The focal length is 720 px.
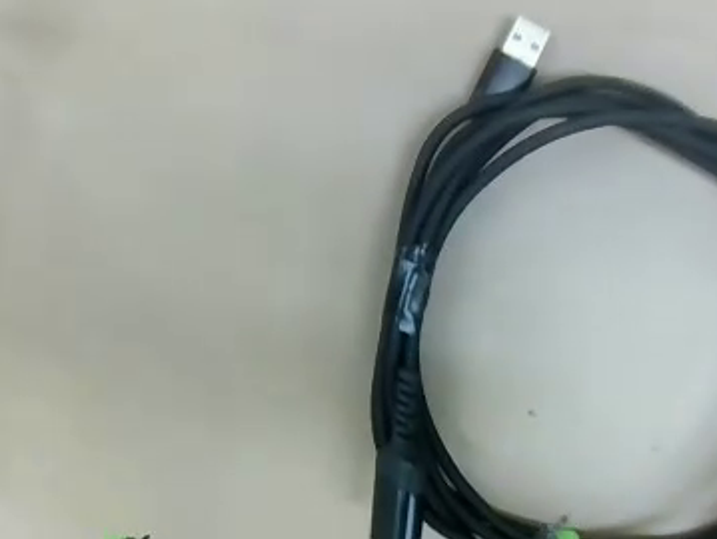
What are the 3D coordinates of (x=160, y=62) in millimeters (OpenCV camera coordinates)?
(-63, -68, 221)

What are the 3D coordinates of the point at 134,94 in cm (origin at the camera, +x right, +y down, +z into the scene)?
(-7.2, -5.8, 22.3)

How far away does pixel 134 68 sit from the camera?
0.728 feet

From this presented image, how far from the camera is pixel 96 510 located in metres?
0.241

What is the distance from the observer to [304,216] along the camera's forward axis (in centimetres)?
22.5

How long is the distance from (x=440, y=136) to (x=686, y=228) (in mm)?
85

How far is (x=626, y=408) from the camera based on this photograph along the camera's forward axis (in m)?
0.226

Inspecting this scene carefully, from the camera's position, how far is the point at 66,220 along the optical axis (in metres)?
0.229

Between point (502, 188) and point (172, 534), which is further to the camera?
point (172, 534)

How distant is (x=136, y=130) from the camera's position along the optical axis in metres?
0.224

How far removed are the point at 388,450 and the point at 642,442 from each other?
8.9cm

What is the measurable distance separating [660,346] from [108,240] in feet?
0.605

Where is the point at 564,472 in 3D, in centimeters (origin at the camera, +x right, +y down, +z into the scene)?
(7.0, 6.7, 22.9)

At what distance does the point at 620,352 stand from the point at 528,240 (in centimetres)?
4.8

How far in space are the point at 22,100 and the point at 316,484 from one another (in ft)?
0.543

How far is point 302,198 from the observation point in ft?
0.735

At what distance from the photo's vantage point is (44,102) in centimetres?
22.4

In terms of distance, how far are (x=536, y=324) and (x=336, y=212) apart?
7.2cm

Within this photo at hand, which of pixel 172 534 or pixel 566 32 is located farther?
pixel 172 534

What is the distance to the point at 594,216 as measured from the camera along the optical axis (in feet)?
0.720
